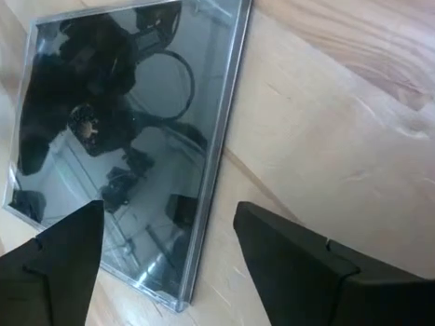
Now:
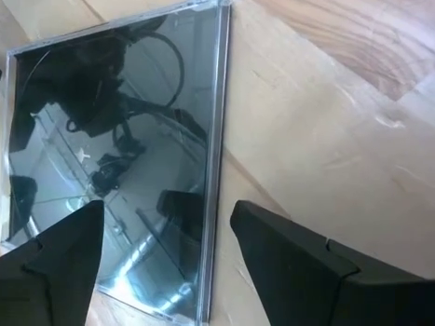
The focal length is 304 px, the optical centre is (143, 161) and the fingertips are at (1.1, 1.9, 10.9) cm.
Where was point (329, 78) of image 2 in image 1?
[345, 90]
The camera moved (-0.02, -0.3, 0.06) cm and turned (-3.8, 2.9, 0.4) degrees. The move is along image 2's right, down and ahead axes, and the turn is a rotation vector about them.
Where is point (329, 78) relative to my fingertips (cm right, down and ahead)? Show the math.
Match in image 1: (345, 90)
Lens distortion: small
Without the rotation = (345, 90) rotated by (3.8, -2.9, -0.4) degrees = (326, 70)
Parallax in y = 70 - 78 = -8 px, too small to triangulate
Depth by eye ≈ 9.5 cm
Right of the camera = (x - centre x) × depth / focal length = (329 - 143) × 9.5 / 304 = 5.8 cm
Down from the camera = (y - centre y) × depth / focal length = (78 - 161) × 9.5 / 304 = -2.6 cm
Offset = (right, down, depth) - fingertips = (5.8, -2.6, 9.5) - (1.1, 1.9, 10.9) = (4.7, -4.5, -1.4) cm
Between the fingers? no
